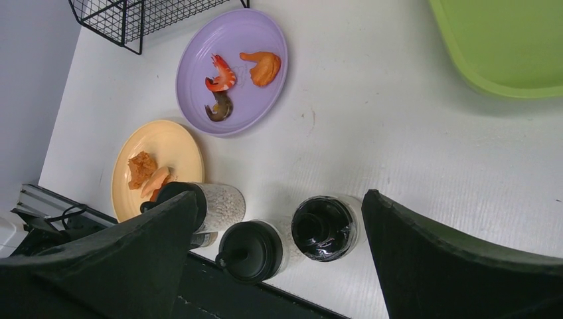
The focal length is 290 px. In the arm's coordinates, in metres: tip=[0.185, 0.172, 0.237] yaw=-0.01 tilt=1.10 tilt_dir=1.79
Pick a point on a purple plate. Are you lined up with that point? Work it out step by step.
Purple plate: pixel (243, 31)
Where the gripper would land, going straight down: (335, 202)
Offset right in the picture ≈ -0.160 m
Offset up in the picture ≈ 0.269 m
Picture right, in the arm's axes = (cos(yaw), sin(yaw)) = (cos(-0.01), sin(-0.01)) = (1.000, -0.010)
Picture up, in the arm's axes = (-sin(yaw), cos(yaw)) = (0.010, 1.000)
Move = offset right · picture right + offset up · picture up = -0.160 · (1.000, -0.010) + 0.269 · (0.010, 1.000) = (-0.157, 0.271) m
Target = tip + move = (0.185, 0.172) + (-0.157, 0.271) = (0.028, 0.443) m
Length of the move = √((-0.157)² + 0.271²) = 0.313 m
Lined up (within 0.02 m)? 0.313 ≥ 0.02, so no
